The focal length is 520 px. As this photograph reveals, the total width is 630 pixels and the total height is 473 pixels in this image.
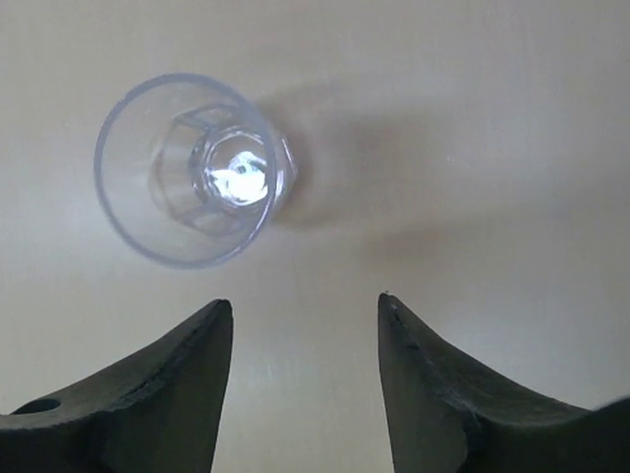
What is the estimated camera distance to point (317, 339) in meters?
0.242

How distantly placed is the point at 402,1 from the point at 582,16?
7.2cm

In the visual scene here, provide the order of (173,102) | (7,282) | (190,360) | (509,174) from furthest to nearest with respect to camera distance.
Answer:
(7,282) → (173,102) → (509,174) → (190,360)

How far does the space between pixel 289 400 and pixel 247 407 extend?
0.072ft

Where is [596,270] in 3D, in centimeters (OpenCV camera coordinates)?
(12.0, 1.5, 21.5)

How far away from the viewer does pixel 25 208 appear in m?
0.261

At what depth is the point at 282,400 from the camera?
25.0cm

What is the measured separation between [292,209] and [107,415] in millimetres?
173

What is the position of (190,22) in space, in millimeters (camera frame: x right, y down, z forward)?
(-56, -96, 232)

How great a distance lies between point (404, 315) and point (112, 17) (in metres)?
0.202

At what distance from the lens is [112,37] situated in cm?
24.0

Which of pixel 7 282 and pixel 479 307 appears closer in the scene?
pixel 479 307

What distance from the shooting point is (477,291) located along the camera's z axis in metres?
0.226

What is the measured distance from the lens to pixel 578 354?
221 millimetres

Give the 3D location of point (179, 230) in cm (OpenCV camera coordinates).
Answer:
(-6.5, -0.3, 24.7)

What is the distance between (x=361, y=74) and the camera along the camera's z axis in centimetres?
22.2

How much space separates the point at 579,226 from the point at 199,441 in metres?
0.179

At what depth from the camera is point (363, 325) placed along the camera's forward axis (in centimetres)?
23.7

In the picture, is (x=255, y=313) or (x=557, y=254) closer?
(x=557, y=254)

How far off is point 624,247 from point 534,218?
0.126 ft

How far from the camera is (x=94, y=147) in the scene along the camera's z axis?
249mm

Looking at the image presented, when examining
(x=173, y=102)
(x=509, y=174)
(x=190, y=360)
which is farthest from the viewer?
(x=173, y=102)

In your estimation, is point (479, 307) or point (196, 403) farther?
point (479, 307)
